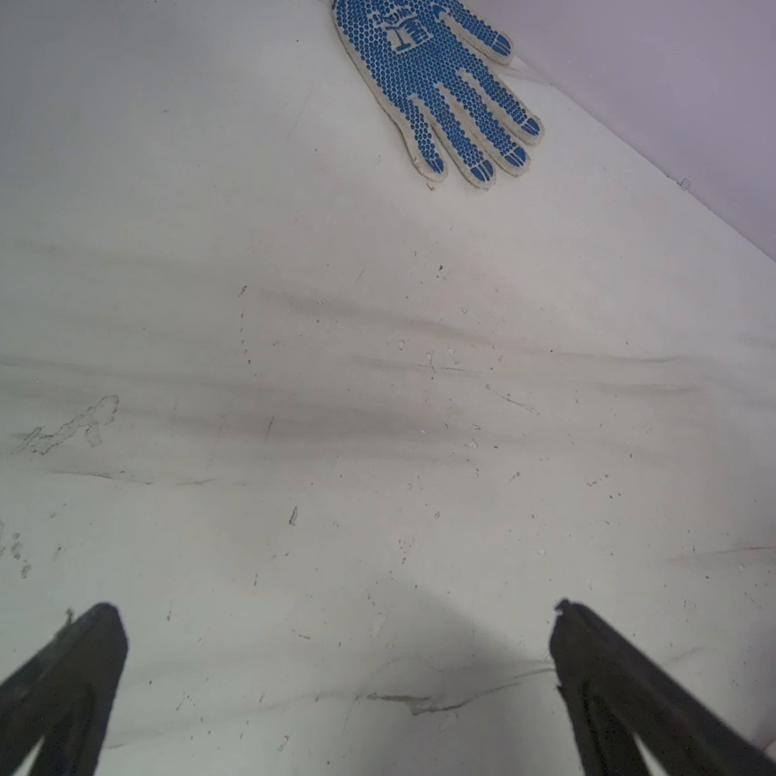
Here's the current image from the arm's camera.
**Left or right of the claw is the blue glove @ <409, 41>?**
right

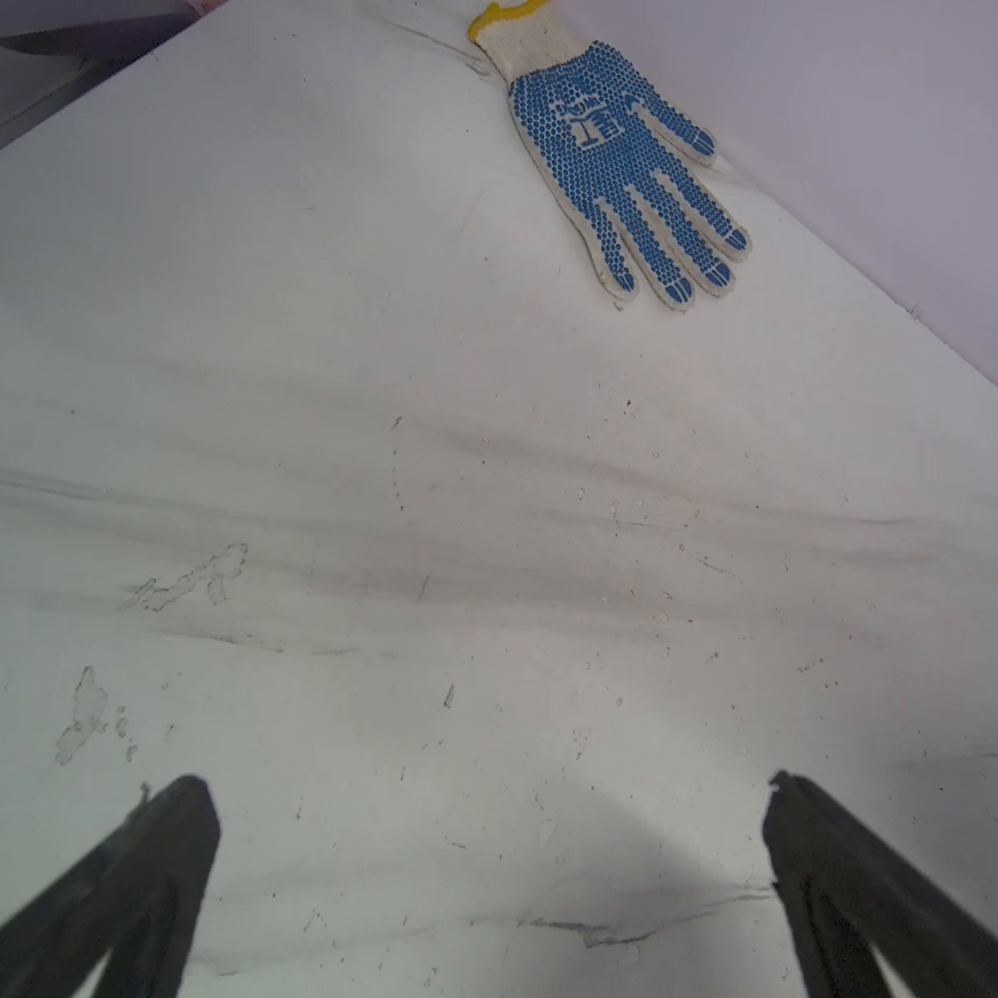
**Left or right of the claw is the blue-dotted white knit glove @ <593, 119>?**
right

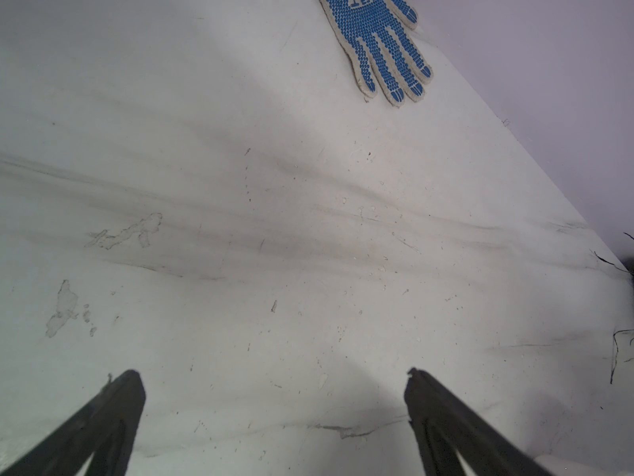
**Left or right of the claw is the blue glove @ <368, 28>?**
right

